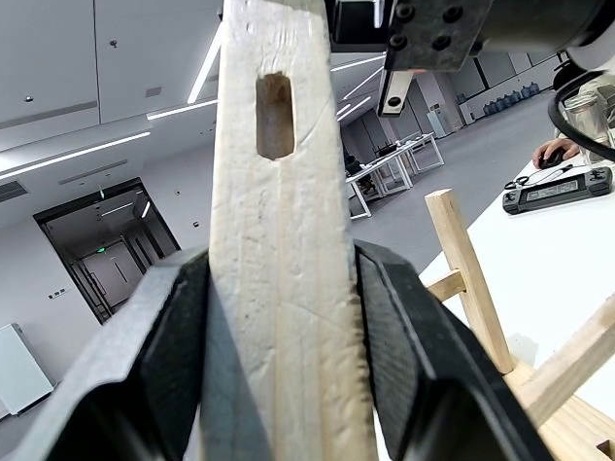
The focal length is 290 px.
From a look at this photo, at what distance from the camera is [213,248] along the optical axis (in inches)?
3.07

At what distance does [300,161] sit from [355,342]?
0.166ft

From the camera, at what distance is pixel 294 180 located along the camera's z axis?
3.27 inches

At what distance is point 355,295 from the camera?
0.073 meters

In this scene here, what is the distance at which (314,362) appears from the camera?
0.067 meters

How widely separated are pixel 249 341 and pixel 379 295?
0.032m

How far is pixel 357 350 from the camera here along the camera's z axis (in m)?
0.068

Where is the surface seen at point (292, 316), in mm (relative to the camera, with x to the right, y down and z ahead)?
(-4, 21, 70)

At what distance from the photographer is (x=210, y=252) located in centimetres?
7.8

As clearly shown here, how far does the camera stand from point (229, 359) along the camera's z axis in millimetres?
66

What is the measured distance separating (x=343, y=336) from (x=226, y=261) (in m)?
0.035

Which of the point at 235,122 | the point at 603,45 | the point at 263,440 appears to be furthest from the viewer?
the point at 603,45

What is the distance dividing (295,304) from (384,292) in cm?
2.2

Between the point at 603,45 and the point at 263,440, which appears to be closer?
the point at 263,440

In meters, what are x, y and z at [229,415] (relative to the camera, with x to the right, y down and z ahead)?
(-0.017, 0.041, 0.063)

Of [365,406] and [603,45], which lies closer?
[365,406]

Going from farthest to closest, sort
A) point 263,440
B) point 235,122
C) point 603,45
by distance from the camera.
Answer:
point 603,45
point 235,122
point 263,440

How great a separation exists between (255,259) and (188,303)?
0.76 inches

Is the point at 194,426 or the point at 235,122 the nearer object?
the point at 194,426

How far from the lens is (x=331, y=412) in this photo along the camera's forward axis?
0.064 metres

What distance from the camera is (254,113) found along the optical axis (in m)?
0.090

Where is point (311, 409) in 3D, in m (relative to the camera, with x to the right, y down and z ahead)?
(0.001, 0.040, 0.064)
